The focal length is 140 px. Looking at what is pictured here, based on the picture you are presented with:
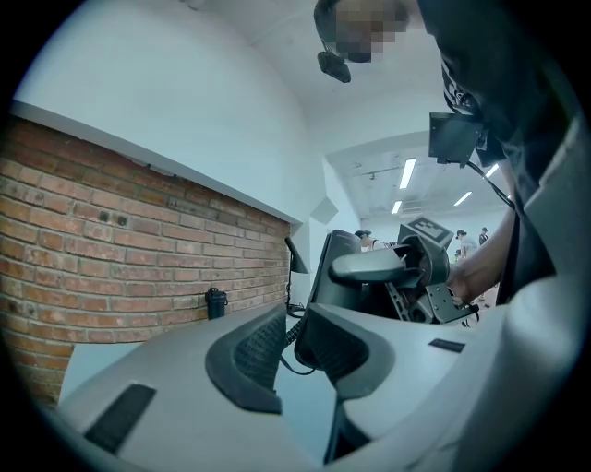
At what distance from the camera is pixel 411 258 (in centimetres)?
14.1

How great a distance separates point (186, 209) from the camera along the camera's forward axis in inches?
19.79

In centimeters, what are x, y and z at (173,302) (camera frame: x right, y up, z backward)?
(-47.2, -26.7, -40.4)

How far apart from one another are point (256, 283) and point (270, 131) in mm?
1011

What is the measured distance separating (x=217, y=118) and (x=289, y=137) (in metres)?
0.707

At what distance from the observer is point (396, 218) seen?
4885 millimetres

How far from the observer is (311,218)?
114.5 cm

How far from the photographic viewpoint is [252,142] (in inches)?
26.98

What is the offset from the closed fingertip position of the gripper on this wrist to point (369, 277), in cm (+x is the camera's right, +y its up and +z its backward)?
(6.5, 1.0, -1.5)

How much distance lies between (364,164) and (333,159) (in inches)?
70.32

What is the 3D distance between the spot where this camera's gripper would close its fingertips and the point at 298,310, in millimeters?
856

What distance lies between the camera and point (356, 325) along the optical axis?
0.213ft

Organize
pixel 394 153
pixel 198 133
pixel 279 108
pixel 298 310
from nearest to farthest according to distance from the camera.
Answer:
pixel 198 133 → pixel 298 310 → pixel 279 108 → pixel 394 153

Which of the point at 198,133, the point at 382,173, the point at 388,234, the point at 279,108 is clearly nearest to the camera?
the point at 198,133

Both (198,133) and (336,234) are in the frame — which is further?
(198,133)

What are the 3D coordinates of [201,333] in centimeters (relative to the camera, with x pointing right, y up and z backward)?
(-5.0, -5.3, -5.7)

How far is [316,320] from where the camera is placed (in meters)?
0.088

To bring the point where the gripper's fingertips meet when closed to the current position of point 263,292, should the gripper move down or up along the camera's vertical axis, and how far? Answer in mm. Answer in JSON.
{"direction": "down", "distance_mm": 321}

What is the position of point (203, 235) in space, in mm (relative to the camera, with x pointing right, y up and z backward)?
(-411, -8, -560)

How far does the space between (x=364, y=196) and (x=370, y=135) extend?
319.9 cm

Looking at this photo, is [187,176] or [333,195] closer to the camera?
[187,176]

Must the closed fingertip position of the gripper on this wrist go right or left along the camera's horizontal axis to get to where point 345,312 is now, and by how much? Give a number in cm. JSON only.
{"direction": "right", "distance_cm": 2.5}

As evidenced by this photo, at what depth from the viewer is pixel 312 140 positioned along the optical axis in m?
1.338

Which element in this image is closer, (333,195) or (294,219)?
(294,219)

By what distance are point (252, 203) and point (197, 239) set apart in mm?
339

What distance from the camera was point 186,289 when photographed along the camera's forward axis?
46.4 centimetres

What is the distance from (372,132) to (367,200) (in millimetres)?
3474
